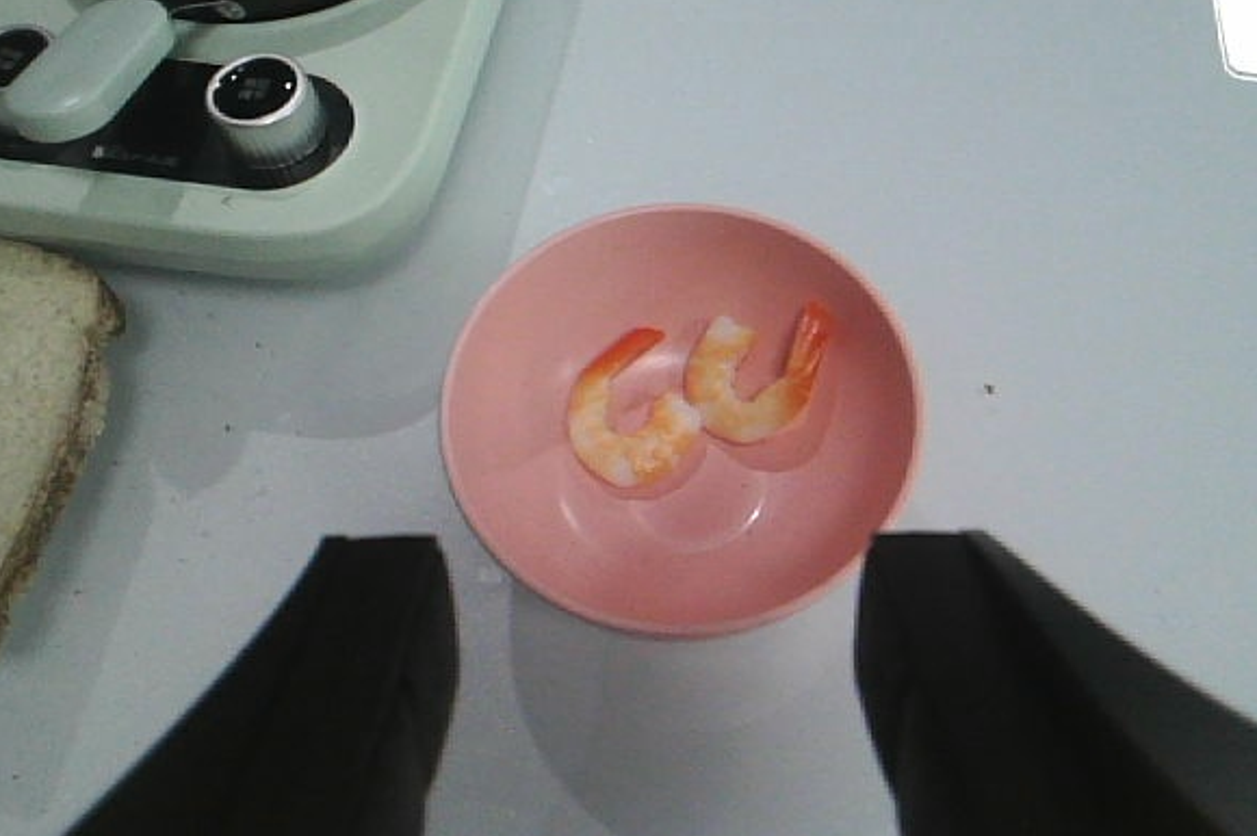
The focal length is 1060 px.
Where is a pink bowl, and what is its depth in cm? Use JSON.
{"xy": [731, 544], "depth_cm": 32.6}
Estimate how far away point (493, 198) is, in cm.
41.3
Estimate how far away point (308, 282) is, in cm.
39.6
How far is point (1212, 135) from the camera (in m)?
0.413
